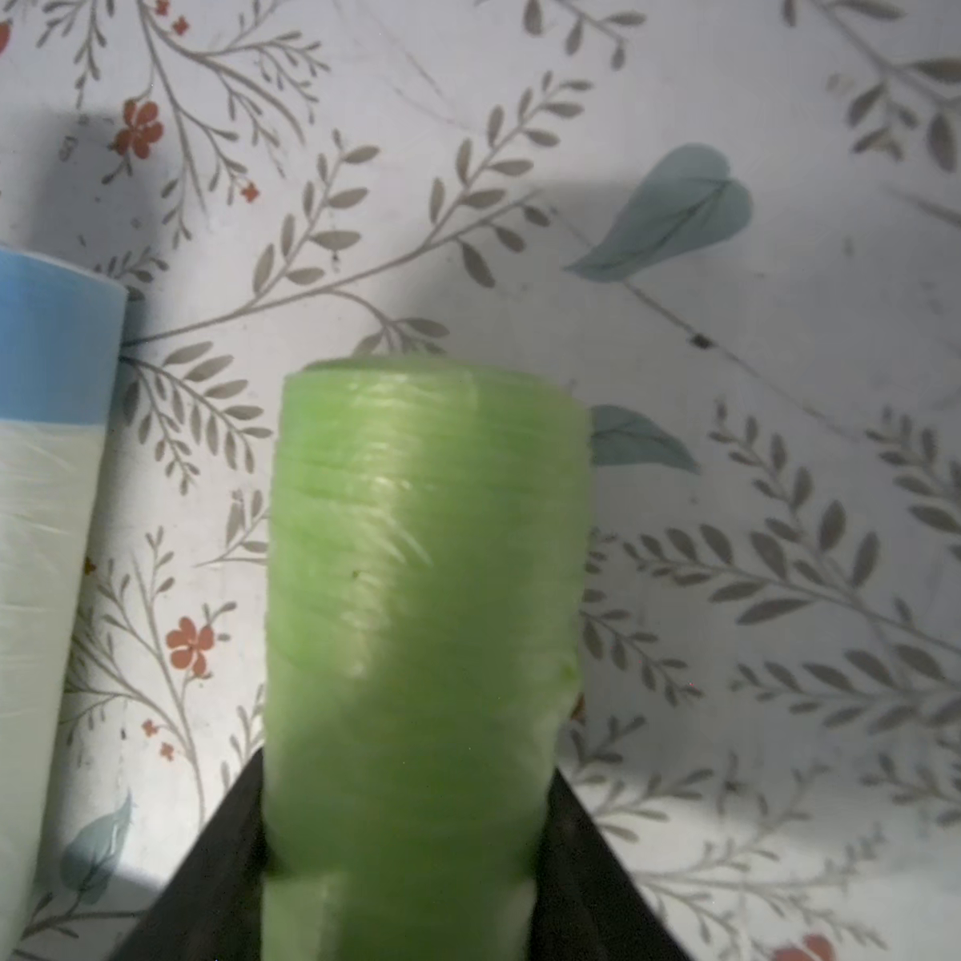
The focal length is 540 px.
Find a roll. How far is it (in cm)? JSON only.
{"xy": [433, 458], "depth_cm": 6.3}
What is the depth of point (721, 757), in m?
0.101
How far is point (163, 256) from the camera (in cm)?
12.4
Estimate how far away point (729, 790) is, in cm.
10.1
